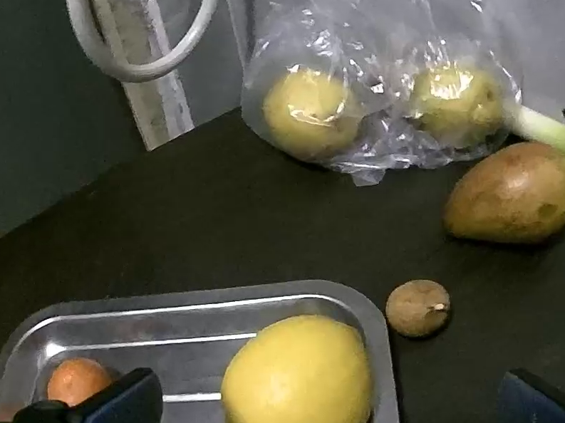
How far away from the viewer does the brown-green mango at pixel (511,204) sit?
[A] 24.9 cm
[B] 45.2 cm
A
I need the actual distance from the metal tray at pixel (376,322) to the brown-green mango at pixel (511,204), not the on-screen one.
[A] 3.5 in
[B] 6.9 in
A
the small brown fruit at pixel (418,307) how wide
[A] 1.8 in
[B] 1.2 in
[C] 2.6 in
B
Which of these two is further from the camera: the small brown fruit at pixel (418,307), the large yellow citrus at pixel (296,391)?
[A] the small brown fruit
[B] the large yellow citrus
A
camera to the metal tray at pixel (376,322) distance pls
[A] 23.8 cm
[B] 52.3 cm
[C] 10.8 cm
A
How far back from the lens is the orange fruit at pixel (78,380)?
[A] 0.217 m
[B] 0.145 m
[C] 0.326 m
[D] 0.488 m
A
